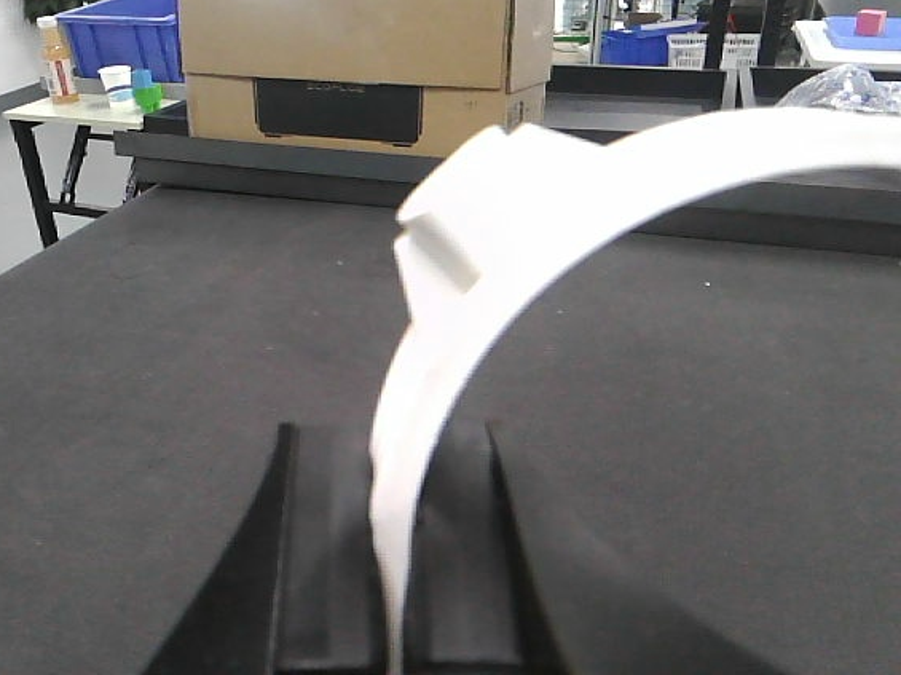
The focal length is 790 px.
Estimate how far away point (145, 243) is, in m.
1.023
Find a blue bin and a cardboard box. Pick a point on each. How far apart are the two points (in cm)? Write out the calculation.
Blue bin: at (129, 29), depth ≈ 180.3 cm
Cardboard box: at (402, 64), depth ≈ 101.7 cm
Difference across the image ≈ 66.1 cm
Depth difference = 180.3 − 101.7 = 78.6 cm
Straight-line distance = √(difference across the image² + depth difference²) = √(66.1² + 78.6²) = 102.7 cm
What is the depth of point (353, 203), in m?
1.104
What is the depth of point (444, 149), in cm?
103.7
